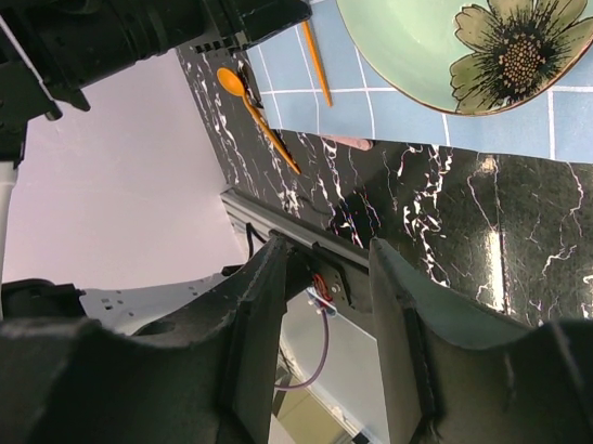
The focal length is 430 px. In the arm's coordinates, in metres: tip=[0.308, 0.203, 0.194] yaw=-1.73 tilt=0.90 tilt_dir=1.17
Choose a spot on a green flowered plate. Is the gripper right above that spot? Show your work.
Green flowered plate: pixel (471, 15)
Going straight down, the gripper lands at: (577, 92)
Error right in the image: about -0.072 m
Error up in the image: about 0.027 m
Image right, in the arm's axes = (cos(yaw), sin(yaw)) = (cos(-1.73), sin(-1.73)) = (-0.159, -0.987)
Image up, in the arm's axes = (-sin(yaw), cos(yaw)) = (0.987, -0.159)
Move = error right * image right + error up * image up = -0.072 * (-0.159, -0.987) + 0.027 * (0.987, -0.159) = (0.038, 0.067) m
Target = tip + move = (0.308, 0.203) + (0.038, 0.067) = (0.346, 0.270) m
Distance to move = sqrt(0.038^2 + 0.067^2) = 0.077 m
Lined up (within 0.02 m)? 0.077 >= 0.02, so no
